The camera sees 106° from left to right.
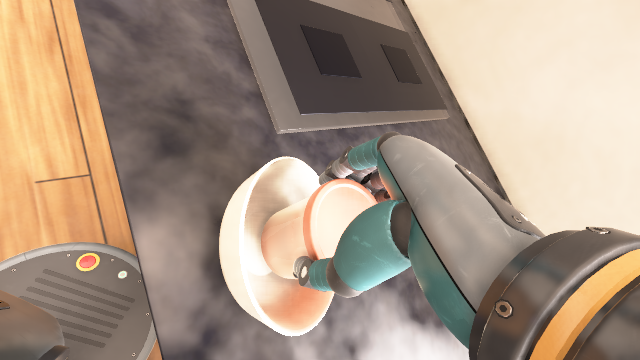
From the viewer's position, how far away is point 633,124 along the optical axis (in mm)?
466

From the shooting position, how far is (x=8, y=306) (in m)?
0.171

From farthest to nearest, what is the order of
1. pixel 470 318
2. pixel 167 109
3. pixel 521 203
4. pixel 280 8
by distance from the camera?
pixel 521 203 > pixel 280 8 > pixel 167 109 > pixel 470 318

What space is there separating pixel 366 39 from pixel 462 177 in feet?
1.703

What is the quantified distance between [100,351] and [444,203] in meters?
0.925

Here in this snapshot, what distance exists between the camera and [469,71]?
0.654 m

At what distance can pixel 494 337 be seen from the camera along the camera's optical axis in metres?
0.055

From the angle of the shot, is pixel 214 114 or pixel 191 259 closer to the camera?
pixel 191 259

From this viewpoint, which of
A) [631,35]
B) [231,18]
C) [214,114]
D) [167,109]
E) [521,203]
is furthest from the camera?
[521,203]

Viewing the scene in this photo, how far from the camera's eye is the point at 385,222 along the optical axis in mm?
96

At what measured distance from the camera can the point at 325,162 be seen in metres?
0.353

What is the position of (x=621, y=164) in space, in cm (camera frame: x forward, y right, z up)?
(48.6, 60.2, 3.1)

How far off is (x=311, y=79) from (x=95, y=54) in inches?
9.88

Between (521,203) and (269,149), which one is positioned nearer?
(269,149)

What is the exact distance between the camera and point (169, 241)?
21.9cm

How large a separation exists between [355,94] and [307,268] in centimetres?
34.9

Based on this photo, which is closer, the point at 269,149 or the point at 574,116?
the point at 269,149

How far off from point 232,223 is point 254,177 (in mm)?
36

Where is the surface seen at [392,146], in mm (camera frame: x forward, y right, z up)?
(122, 36, 17)

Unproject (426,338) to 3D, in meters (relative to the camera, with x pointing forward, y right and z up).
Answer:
(0.339, 0.148, -0.220)

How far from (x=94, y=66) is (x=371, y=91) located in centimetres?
38.9

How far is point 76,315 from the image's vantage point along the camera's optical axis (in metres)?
0.626

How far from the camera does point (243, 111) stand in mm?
309
